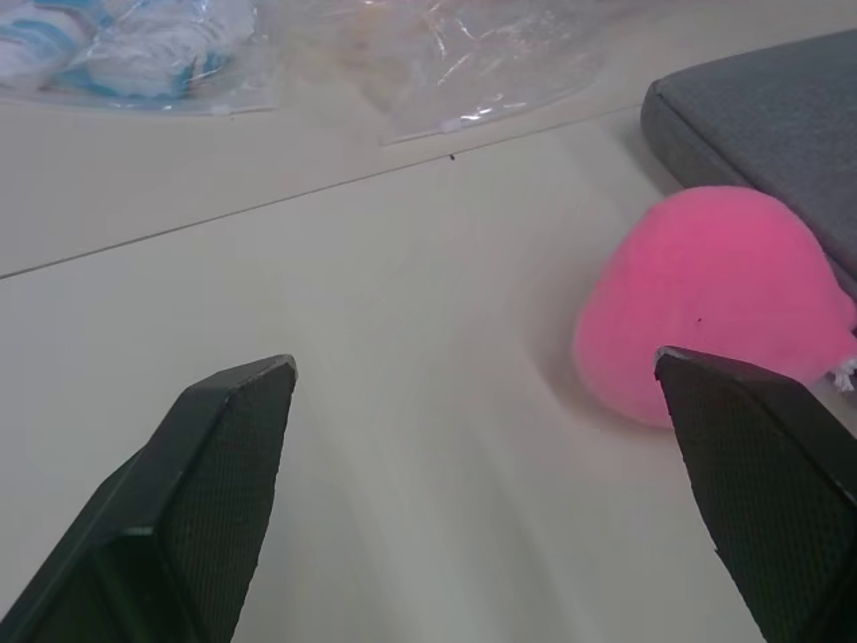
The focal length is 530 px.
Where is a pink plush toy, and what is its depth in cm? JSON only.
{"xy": [721, 273], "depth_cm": 17.4}
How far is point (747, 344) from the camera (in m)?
0.17
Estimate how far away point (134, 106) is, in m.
0.37
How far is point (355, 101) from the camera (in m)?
0.35
